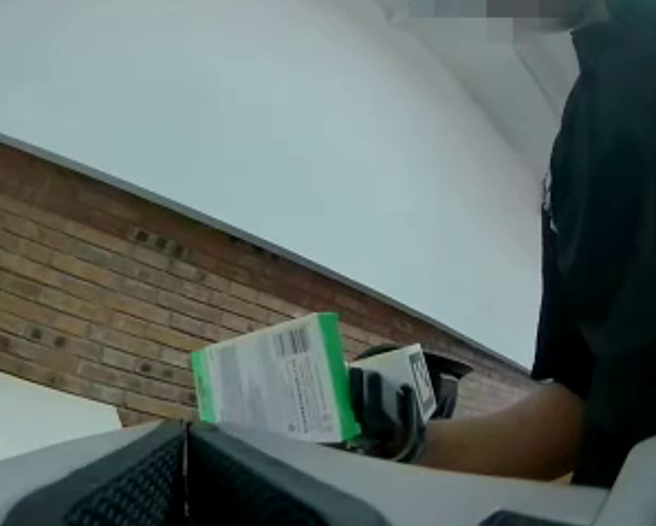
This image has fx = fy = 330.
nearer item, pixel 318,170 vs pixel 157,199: pixel 157,199
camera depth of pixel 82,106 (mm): 734
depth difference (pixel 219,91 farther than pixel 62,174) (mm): 262
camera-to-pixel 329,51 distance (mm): 1483
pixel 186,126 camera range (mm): 957
